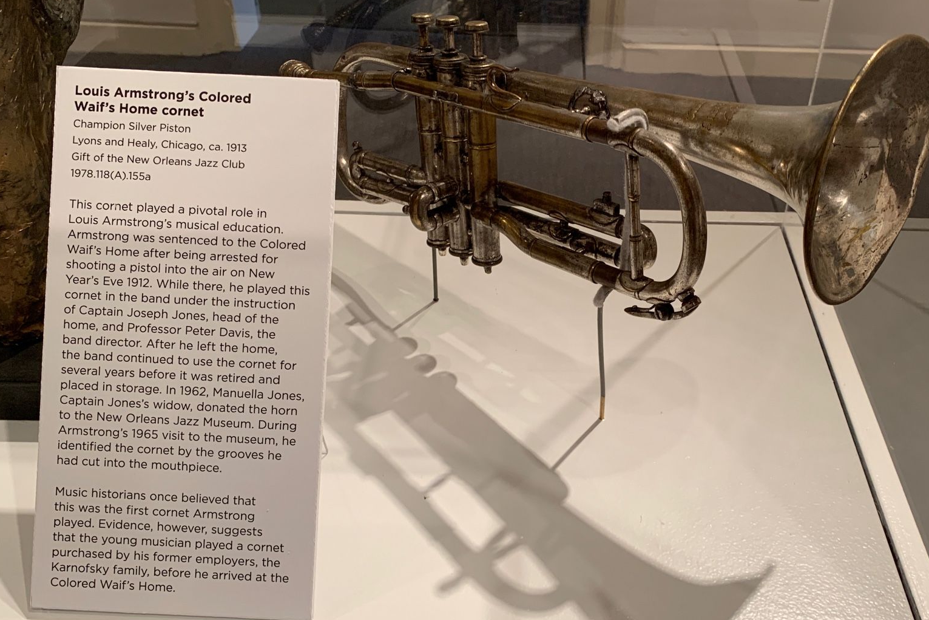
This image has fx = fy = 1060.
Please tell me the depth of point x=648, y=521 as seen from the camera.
19.2 inches

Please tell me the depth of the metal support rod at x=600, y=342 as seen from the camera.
20.5 inches

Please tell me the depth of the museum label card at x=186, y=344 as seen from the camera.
15.4 inches

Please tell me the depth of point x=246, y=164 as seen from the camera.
14.9 inches

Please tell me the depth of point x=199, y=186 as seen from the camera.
14.9 inches

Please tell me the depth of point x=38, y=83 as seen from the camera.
18.7 inches

